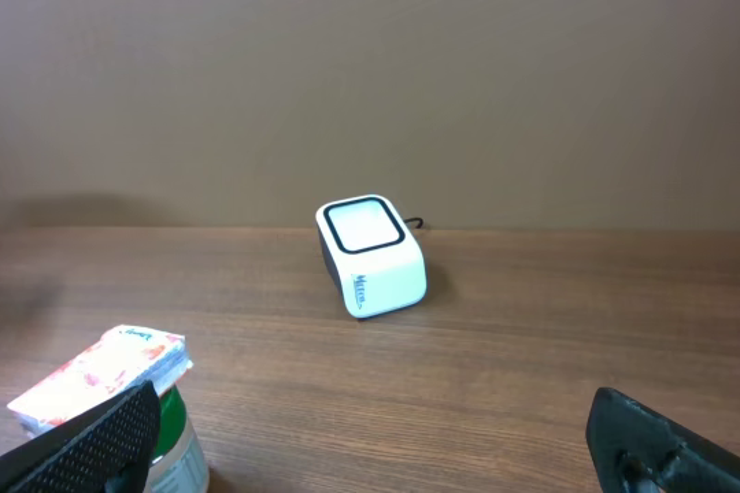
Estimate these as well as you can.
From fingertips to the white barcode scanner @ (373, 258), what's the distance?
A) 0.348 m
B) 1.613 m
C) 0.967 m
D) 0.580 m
A) 0.348 m
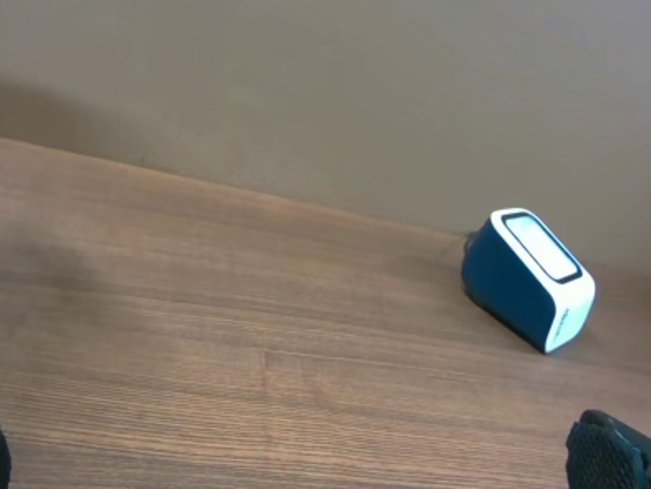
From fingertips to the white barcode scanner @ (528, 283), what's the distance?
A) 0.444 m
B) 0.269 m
A) 0.444 m
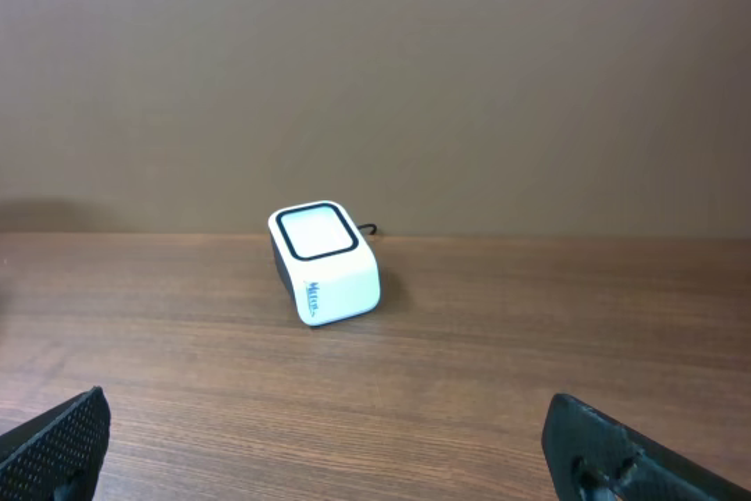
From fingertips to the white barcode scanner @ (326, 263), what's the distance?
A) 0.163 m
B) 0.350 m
B) 0.350 m
